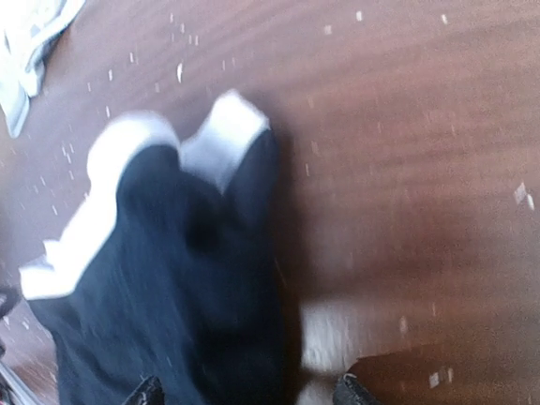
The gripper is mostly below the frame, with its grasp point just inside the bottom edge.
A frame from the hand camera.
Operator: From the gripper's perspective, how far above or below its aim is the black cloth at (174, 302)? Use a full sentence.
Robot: Relative to where the jaws point in the wrist view, the black cloth at (174, 302) is 2.5 centimetres up.
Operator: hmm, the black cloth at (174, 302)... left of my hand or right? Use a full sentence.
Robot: In this image, the black cloth at (174, 302) sits on the gripper's left.
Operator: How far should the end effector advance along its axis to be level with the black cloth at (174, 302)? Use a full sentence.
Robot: The fingertips would come level with the black cloth at (174, 302) after a forward move of 1.7 centimetres.
